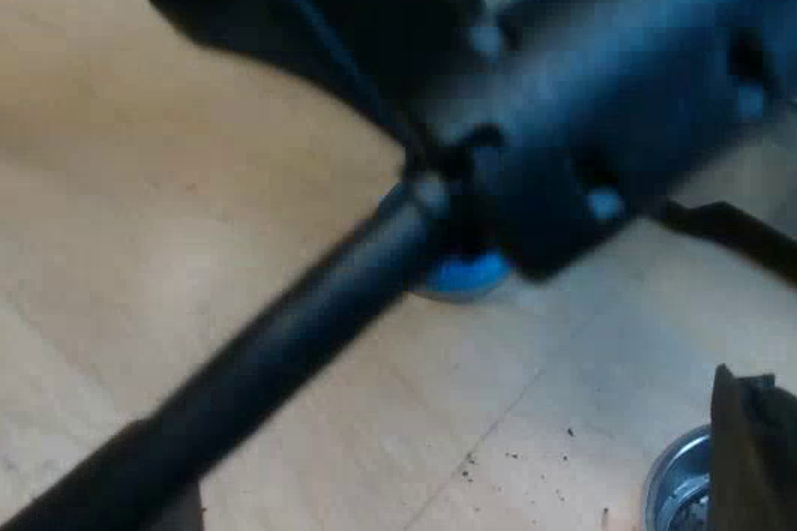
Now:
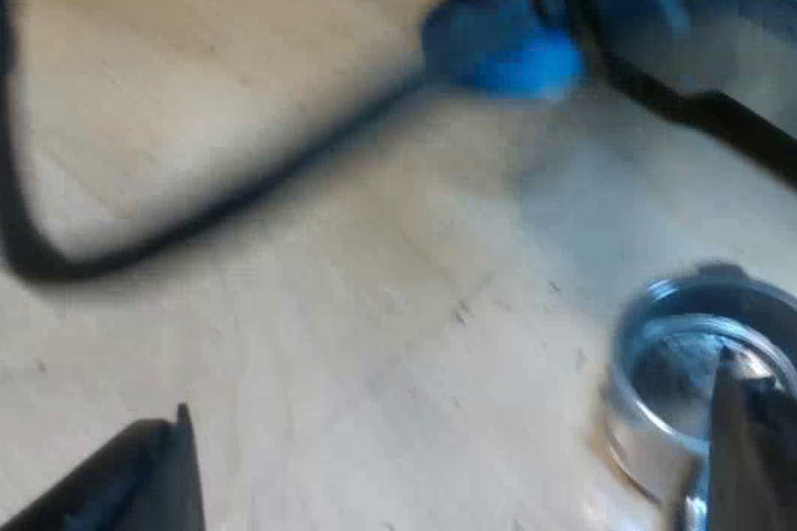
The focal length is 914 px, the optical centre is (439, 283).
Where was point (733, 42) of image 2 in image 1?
[738, 154]
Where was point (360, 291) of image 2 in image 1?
[358, 451]
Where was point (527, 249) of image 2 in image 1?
[536, 388]
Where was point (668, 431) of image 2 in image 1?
out of view
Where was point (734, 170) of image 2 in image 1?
[751, 282]
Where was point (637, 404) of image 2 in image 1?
out of view
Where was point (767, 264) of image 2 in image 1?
out of view
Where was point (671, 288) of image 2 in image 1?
[698, 441]
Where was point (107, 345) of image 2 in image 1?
out of view
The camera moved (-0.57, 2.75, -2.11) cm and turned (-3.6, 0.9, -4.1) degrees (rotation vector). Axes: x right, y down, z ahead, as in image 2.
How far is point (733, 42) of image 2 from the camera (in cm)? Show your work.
Match in image 1: (738, 154)
Lens distortion: small
Corrected for the turn = (738, 154) rotated by (3.6, -0.9, 4.1) degrees = (736, 117)
Parallax in y = 117 - 42 = 75 px
Pixels from centre = 117 - 283 = -166 px
Depth = (focal length · move down - pixels from centre · move ahead) / parallax = (914 · 2.75 - (-166) · (-2.11)) / 75 = (2513.5 - 350.26) / 75 = 2163.24 / 75 = 28.8 cm
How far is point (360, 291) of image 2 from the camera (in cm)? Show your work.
Match in image 1: (358, 451)
Lens distortion: small
Corrected for the turn = (358, 451) rotated by (3.6, -0.9, 4.1) degrees = (335, 386)
Parallax in y = 386 - 291 = 95 px
Pixels from centre = 386 - 283 = 103 px
Depth = (focal length · move down - pixels from centre · move ahead) / parallax = (914 · 2.75 - 103 · (-2.11)) / 95 = (2513.5 - (-217.33)) / 95 = 2730.83 / 95 = 28.7 cm
